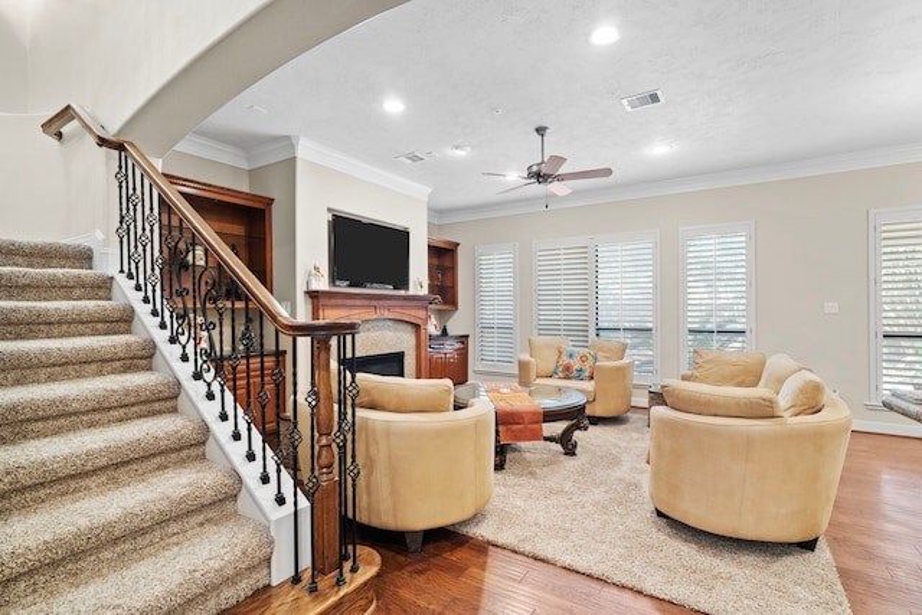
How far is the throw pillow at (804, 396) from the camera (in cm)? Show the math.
Edges: (777, 394), (826, 394)
True size ≈ 26.7 cm
Size in pixels = 826 - 777 = 49 px
Focal length ≈ 450 px
Depth = focal length · true size / size in pixels = 450 · 26.7 / 49 = 245.2 cm
